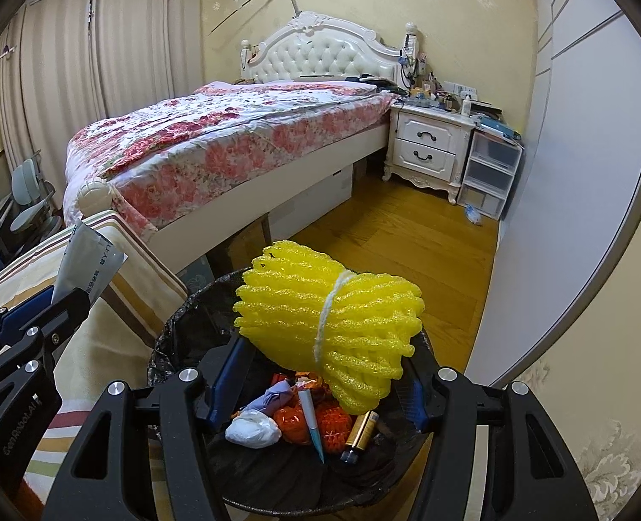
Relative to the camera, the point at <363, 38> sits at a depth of 144 centimetres.
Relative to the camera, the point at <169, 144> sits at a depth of 57 centimetres.
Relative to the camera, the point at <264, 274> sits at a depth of 10 centimetres.
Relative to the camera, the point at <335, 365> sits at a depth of 8 centimetres.
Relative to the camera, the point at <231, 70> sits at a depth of 235 centimetres.
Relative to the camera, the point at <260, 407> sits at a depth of 26 centimetres.
